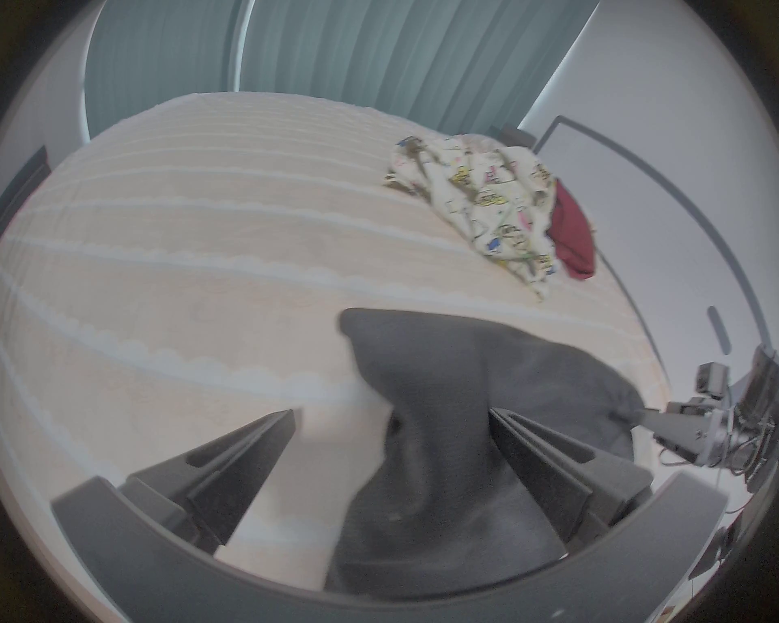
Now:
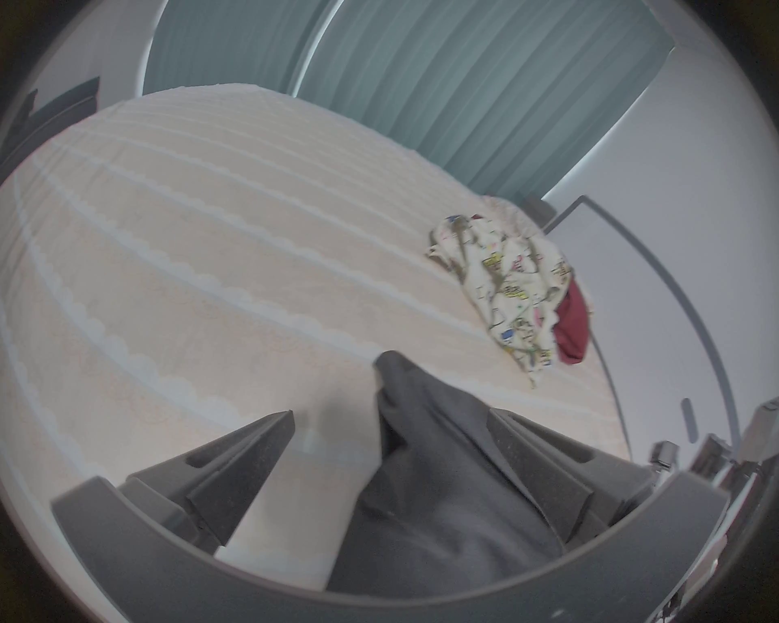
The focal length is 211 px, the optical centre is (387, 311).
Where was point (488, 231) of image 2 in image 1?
[449, 148]
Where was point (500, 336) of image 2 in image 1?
[486, 247]
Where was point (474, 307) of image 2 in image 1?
[449, 224]
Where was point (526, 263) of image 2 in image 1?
[501, 173]
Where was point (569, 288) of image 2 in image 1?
[558, 194]
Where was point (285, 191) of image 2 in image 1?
[227, 164]
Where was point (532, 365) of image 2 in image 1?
[533, 275]
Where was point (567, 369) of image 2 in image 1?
[577, 285]
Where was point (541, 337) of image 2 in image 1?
[534, 241]
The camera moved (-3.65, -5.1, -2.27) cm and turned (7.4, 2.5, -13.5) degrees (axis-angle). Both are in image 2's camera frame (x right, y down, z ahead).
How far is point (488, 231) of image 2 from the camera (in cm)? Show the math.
Match in image 1: (449, 148)
Lens distortion: too large to triangulate
Depth by eye: about 32.2 cm
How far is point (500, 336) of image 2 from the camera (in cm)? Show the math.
Match in image 1: (486, 247)
Lens distortion: too large to triangulate
Depth by eye: about 26.3 cm
